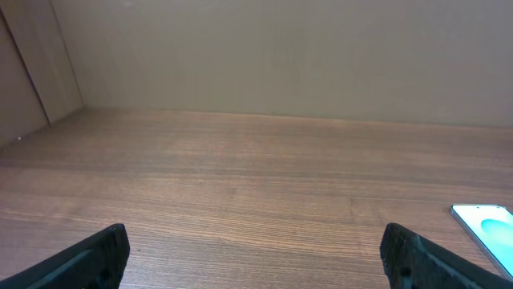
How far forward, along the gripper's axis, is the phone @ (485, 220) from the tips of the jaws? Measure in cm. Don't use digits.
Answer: eighteen centimetres
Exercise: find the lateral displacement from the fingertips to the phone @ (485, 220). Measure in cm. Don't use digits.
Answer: right: twenty-nine centimetres
